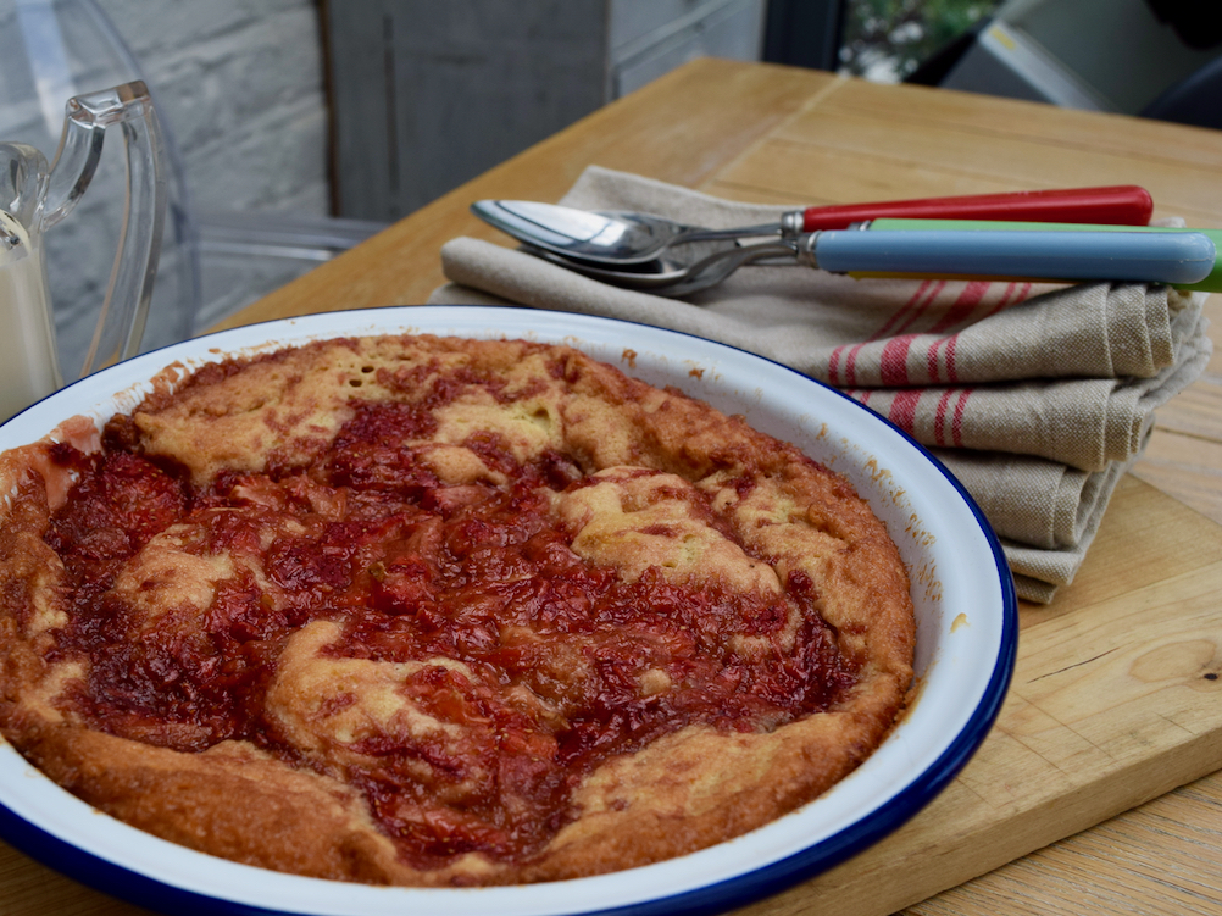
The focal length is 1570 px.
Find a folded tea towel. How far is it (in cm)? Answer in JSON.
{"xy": [918, 361], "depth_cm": 45.7}
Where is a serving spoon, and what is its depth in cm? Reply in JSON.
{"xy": [929, 257], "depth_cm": 46.2}
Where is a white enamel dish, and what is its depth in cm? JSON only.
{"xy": [534, 909], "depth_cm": 29.4}
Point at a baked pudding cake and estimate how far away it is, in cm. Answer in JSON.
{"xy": [429, 617], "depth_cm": 39.2}
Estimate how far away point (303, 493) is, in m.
0.438
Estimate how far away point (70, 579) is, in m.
0.406
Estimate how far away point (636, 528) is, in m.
0.419
